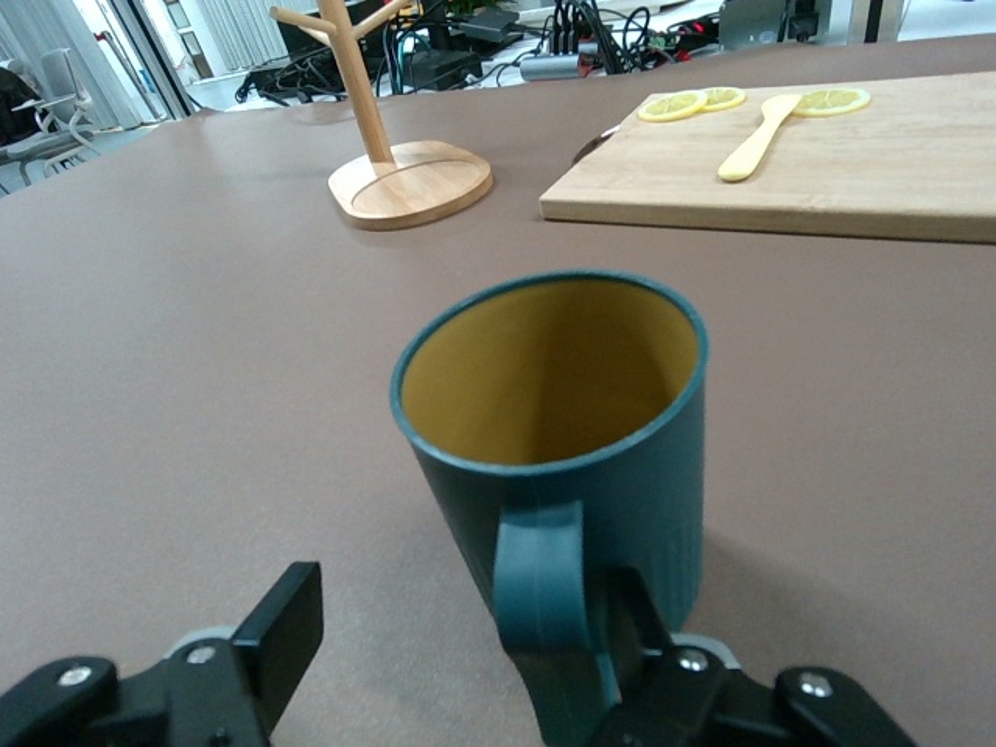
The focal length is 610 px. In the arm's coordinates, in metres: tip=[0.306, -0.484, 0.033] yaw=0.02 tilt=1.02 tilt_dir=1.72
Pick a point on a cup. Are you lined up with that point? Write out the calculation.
Cup: at (548, 403)
Spot straight below the gripper: (497, 678)
Error right in the image ≈ 0.029 m
Error up in the image ≈ 0.067 m
Image right, in the arm's axes = (cos(yaw), sin(yaw)) = (cos(0.02), sin(0.02)) = (1.000, 0.020)
Image up, in the arm's axes = (-sin(yaw), cos(yaw)) = (-0.020, 1.000)
Move = error right × image right + error up × image up = 0.029 × (1.000, 0.020) + 0.067 × (-0.020, 1.000) = (0.028, 0.068) m
Target = tip + move = (0.306, -0.484) + (0.028, 0.068) = (0.334, -0.416) m
Length of the move = √(0.028² + 0.068²) = 0.074 m
Lined up (within 0.02 m)? 0.074 ≥ 0.02, so no
